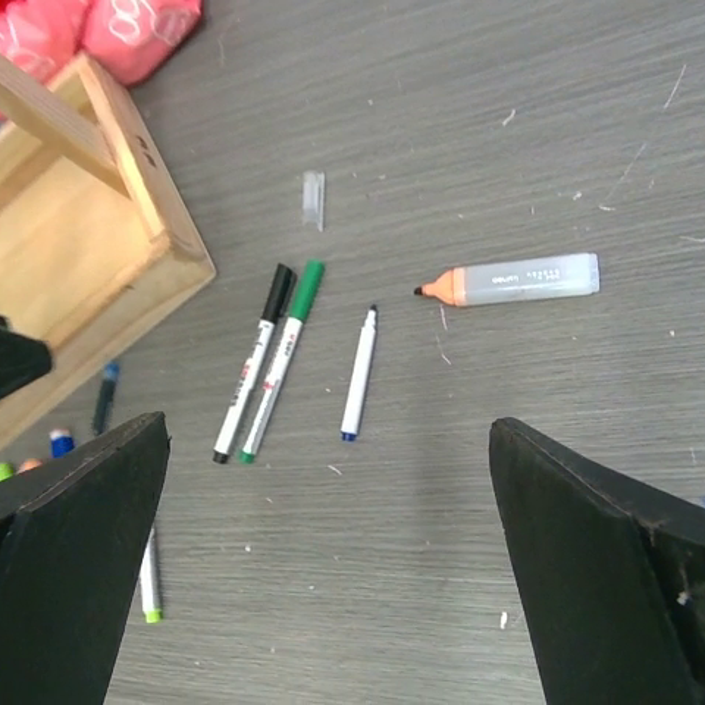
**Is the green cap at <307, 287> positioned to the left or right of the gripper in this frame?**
left

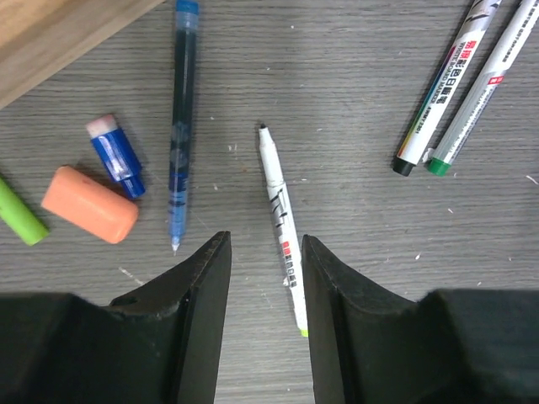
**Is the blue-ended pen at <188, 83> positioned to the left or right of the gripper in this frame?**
left

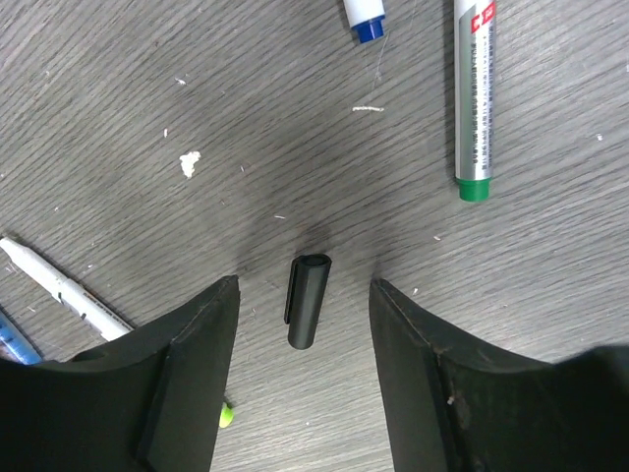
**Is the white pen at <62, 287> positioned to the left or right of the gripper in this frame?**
left

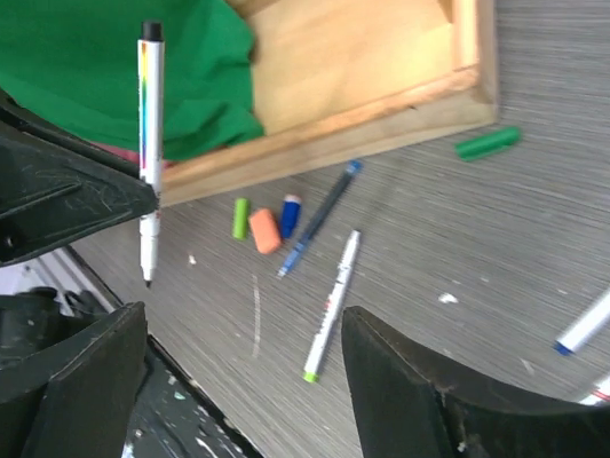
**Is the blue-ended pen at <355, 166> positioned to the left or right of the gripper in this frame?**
right

